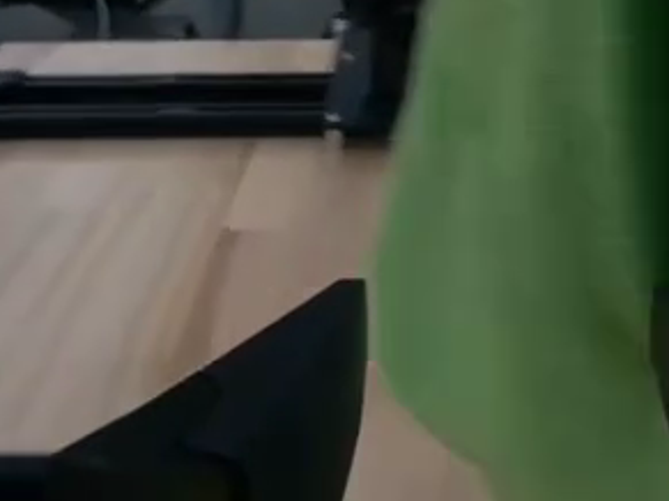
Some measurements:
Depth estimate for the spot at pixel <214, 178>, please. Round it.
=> 0.55 metres
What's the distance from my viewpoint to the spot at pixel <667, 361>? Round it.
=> 0.10 metres
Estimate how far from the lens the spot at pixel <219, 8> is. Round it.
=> 2.42 metres
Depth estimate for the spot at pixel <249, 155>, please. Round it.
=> 0.57 metres
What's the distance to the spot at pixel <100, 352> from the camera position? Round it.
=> 0.42 metres
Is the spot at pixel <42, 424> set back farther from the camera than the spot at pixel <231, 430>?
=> Yes
